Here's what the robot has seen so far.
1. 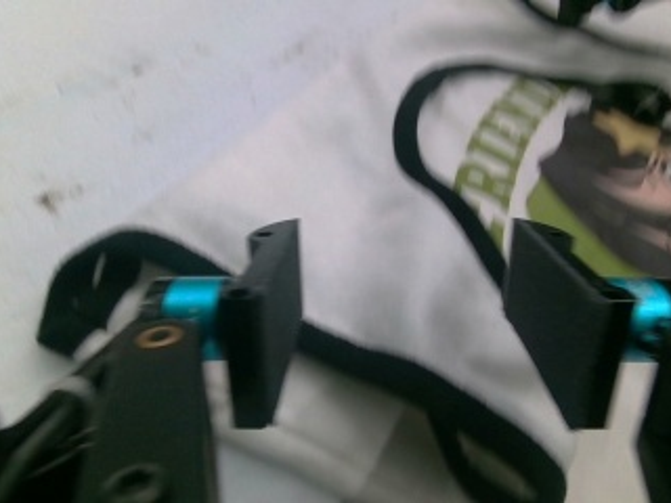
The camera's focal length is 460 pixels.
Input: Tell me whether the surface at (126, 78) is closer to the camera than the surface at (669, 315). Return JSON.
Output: {"value": false}
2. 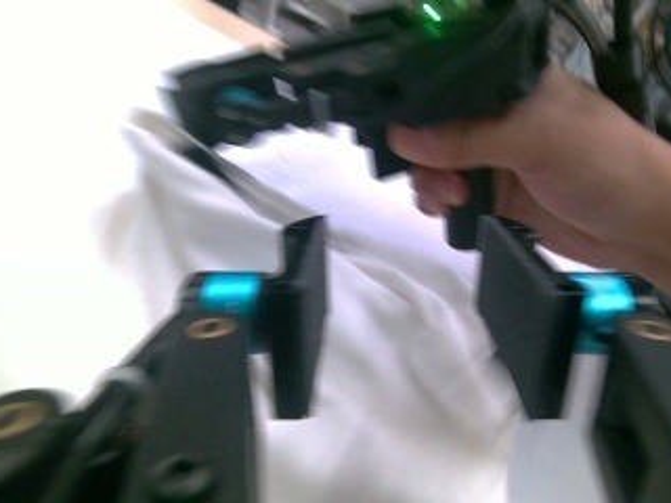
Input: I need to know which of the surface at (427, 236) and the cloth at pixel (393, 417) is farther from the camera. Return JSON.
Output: {"value": "surface at (427, 236)"}
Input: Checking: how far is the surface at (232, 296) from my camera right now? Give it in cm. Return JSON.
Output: {"value_cm": 8.5}
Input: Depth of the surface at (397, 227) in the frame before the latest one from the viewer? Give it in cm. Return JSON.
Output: {"value_cm": 16.0}
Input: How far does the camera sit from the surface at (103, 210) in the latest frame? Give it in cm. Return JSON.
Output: {"value_cm": 21.4}
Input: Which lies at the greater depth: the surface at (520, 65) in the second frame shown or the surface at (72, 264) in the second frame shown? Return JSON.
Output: {"value": "surface at (72, 264) in the second frame shown"}
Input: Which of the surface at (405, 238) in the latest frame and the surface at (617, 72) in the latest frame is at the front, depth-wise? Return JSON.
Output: {"value": "surface at (617, 72) in the latest frame"}
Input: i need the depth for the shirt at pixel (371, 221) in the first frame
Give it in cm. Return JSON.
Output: {"value_cm": 16.0}
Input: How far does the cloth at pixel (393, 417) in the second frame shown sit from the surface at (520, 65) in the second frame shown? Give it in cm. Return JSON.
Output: {"value_cm": 13.6}
